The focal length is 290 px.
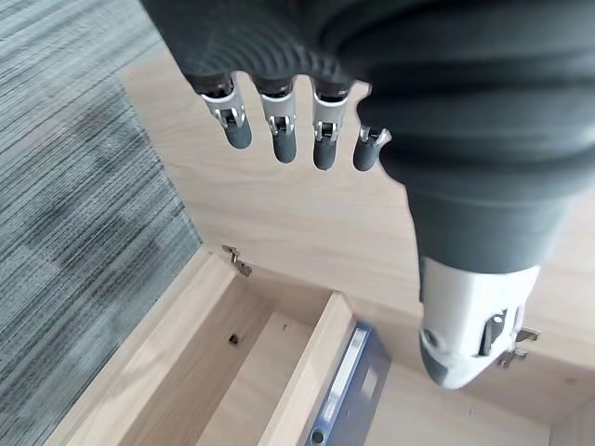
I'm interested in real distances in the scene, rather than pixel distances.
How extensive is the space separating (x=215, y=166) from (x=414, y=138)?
19.41 inches

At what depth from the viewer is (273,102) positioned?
127mm

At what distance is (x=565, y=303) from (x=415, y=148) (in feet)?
1.221

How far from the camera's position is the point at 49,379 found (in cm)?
53.1

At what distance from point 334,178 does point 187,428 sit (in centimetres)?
71.5

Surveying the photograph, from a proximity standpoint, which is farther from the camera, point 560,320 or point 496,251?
point 560,320

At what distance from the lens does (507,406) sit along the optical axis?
542 millimetres

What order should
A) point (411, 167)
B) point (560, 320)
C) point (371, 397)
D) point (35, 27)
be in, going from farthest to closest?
1. point (371, 397)
2. point (35, 27)
3. point (560, 320)
4. point (411, 167)

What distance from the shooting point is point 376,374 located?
2.015 feet

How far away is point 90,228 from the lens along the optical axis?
541 mm

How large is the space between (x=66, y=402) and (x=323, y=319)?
0.525 metres

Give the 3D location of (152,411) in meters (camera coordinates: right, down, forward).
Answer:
(-0.327, 0.378, 0.631)

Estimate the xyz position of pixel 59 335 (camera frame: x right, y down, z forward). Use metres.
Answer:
(-0.446, 0.181, 0.531)

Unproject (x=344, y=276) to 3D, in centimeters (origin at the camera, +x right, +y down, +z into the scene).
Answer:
(6.9, 6.6, 49.2)

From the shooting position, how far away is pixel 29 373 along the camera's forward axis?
0.505m

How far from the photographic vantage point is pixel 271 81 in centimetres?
10.7

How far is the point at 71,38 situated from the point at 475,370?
2.248 feet

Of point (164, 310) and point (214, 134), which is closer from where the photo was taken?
point (214, 134)

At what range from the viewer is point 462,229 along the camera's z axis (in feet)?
0.213

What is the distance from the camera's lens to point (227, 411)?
2.455 feet

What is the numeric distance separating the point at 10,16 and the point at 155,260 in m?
0.452

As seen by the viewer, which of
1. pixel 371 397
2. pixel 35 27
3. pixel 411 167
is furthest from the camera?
pixel 371 397
